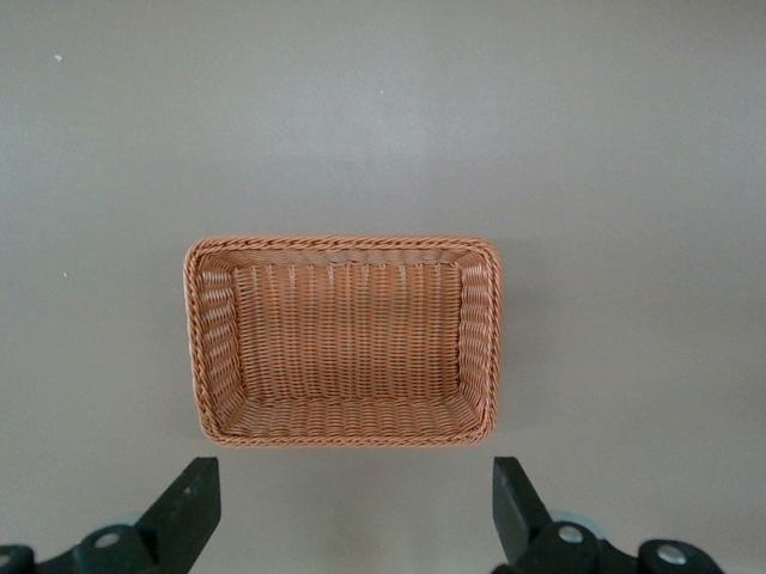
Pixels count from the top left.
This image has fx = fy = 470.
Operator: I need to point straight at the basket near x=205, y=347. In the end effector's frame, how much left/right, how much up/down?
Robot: Move the gripper 195 mm to the left and 31 mm down.
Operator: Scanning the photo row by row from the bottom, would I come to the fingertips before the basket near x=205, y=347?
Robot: Yes.
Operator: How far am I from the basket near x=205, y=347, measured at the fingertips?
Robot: That's about 406 mm.
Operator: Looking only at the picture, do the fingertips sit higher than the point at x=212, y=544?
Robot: Yes.
